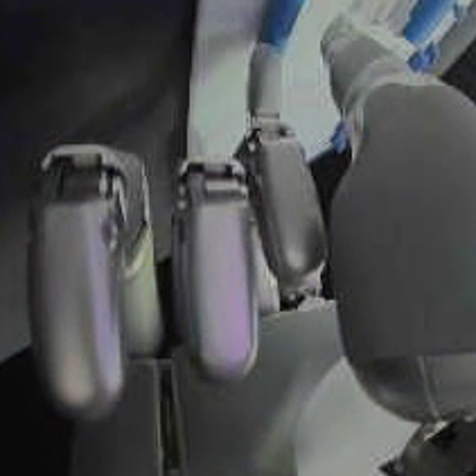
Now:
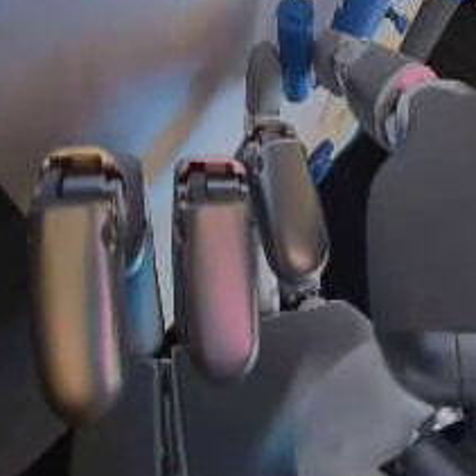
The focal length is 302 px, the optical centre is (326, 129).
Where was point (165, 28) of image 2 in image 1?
out of view
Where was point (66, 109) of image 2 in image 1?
out of view
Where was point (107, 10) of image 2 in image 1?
out of view
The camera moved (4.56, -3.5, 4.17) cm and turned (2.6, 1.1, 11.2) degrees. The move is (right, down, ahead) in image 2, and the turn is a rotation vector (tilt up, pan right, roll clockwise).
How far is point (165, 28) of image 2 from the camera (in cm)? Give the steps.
Match in image 1: out of view, so can't triangulate
Estimated depth ≈ 9.3 cm
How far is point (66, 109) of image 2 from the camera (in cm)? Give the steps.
Match in image 1: out of view, so can't triangulate
Estimated depth ≈ 7.5 cm
